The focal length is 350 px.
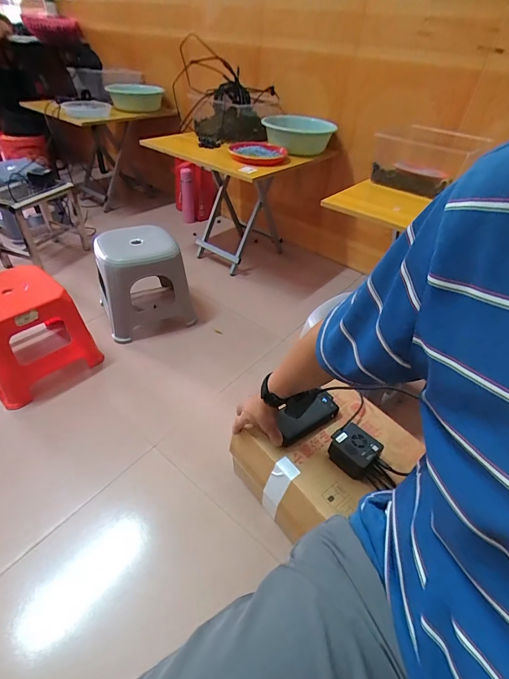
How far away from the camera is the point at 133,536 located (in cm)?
76.3

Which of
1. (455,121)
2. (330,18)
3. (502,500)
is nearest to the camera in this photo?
(502,500)

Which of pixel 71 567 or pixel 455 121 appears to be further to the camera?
pixel 455 121

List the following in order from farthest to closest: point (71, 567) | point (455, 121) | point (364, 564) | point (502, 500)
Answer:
point (455, 121) > point (71, 567) > point (364, 564) > point (502, 500)

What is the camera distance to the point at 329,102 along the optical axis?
1245mm

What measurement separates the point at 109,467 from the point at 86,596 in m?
0.259

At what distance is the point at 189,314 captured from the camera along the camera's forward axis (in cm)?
123.3

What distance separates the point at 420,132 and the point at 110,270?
104.7cm

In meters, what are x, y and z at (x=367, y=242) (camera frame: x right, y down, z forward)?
(0.480, -0.411, 1.471)

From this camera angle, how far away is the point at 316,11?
96.3cm

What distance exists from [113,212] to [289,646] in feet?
5.966

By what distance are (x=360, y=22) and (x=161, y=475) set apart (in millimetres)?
1415

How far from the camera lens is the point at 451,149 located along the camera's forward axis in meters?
1.060

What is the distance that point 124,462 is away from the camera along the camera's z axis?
34.03 inches

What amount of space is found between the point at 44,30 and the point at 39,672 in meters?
2.065

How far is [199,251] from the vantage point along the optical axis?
4.958ft

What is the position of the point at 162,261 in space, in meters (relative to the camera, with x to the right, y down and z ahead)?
(-0.289, -0.246, 1.093)

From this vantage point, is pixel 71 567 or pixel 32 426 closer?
pixel 71 567

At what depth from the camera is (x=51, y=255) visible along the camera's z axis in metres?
1.440

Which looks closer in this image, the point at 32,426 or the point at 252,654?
the point at 252,654

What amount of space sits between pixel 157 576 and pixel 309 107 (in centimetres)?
147.5

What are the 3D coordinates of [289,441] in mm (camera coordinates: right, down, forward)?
(70, 205, 693)

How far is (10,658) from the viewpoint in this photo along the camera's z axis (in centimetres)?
60.5
